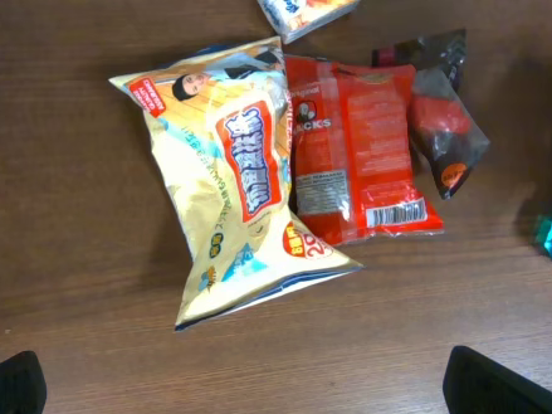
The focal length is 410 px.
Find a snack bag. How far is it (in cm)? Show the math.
Location: (214, 101)
Endpoints: (188, 58), (269, 299)
Size in the image = √((269 - 188)² + (299 - 58)²) = 254 px
Physical size ≈ 18.3 cm
Depth = focal length × physical size / size in the image = 410 × 18.3 / 254 = 29.5 cm
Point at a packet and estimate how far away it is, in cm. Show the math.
Location: (449, 139)
Endpoints: (416, 78), (468, 175)
Size in the image = √((468 - 416)² + (175 - 78)²) = 110 px
Physical size ≈ 9.2 cm
Depth = focal length × physical size / size in the image = 410 × 9.2 / 110 = 34.3 cm
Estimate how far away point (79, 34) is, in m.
0.332
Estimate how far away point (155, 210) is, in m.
0.326
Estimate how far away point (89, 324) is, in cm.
31.3
